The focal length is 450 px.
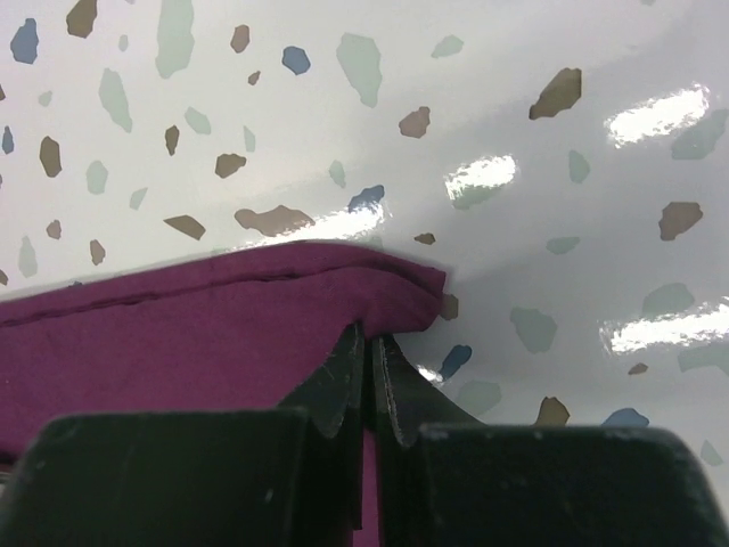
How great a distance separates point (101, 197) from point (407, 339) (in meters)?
0.133

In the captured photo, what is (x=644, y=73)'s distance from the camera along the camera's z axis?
0.108 m

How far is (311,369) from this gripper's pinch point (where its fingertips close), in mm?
28

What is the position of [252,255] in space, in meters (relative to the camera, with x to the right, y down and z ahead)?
(-0.043, -0.009, 0.158)

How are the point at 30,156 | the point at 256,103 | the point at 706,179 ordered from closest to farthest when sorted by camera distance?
the point at 706,179
the point at 256,103
the point at 30,156

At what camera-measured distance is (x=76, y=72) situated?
0.538 ft

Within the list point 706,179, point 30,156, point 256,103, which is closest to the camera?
point 706,179

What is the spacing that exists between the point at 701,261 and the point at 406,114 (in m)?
0.088

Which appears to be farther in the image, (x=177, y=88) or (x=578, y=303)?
(x=177, y=88)

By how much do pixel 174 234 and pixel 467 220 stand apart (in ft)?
0.359

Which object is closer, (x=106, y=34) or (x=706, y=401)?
(x=706, y=401)

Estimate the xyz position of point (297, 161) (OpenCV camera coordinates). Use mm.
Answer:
(-24, -38, 144)

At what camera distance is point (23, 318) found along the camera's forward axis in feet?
0.676

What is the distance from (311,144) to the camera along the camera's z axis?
14.1 cm

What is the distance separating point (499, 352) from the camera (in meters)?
0.139

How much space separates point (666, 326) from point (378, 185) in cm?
9.1

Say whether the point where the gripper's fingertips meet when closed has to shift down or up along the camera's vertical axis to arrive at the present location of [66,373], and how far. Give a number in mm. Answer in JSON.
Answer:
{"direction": "down", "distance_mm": 25}

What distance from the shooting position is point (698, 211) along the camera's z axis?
11.2cm

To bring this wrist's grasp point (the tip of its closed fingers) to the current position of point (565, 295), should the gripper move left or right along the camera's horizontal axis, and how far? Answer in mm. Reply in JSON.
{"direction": "right", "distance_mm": 57}

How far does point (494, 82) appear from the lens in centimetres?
11.9

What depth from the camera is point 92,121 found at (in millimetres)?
168

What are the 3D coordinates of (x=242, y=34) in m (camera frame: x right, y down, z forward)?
(-0.041, -0.077, 0.139)

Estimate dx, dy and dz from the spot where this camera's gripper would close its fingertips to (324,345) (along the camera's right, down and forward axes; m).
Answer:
(-0.016, 0.005, 0.006)

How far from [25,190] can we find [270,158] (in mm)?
123

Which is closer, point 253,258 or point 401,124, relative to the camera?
point 401,124

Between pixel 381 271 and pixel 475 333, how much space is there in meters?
0.035

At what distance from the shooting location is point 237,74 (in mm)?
143
